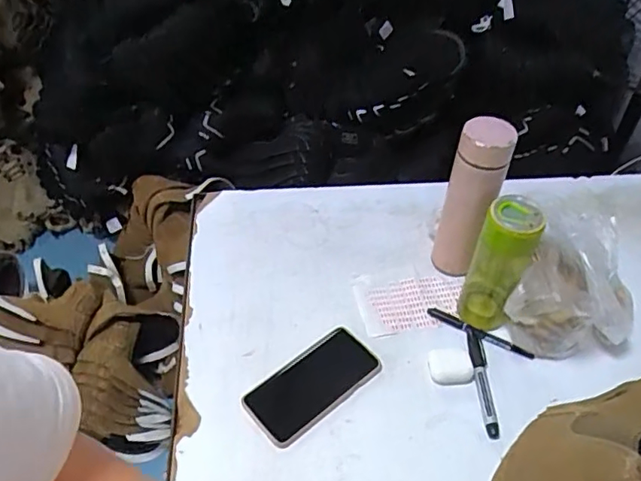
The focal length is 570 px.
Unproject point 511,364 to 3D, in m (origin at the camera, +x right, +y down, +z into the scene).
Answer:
(0.244, 0.159, 0.723)

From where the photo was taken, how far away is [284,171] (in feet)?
5.118

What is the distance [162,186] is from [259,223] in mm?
838

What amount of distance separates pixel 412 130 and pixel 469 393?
116.0 centimetres

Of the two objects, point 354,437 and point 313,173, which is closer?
point 354,437

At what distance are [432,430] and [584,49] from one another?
4.693 ft

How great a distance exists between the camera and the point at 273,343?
73.2 cm

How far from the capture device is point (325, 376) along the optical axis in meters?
0.701

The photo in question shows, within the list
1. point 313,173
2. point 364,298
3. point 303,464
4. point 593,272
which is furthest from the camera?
point 313,173

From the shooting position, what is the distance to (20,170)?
1.943m

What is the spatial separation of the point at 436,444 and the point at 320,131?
108.5 cm

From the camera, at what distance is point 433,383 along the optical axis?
70.1 centimetres

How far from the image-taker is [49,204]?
6.453 feet

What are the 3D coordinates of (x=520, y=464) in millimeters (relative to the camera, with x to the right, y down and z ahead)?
(157, 176, 446)

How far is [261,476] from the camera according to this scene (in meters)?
0.618

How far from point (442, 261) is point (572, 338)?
0.654 ft

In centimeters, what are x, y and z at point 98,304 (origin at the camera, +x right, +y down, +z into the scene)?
(-58.6, 17.0, 150.1)

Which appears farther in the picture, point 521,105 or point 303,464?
point 521,105

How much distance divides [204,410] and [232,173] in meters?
0.983

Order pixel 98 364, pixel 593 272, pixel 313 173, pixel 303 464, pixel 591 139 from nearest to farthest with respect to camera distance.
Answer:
pixel 303 464 < pixel 593 272 < pixel 98 364 < pixel 313 173 < pixel 591 139

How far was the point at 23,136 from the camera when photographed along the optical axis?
1.886 m

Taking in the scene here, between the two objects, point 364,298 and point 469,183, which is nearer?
point 469,183

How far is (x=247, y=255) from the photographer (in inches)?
33.33
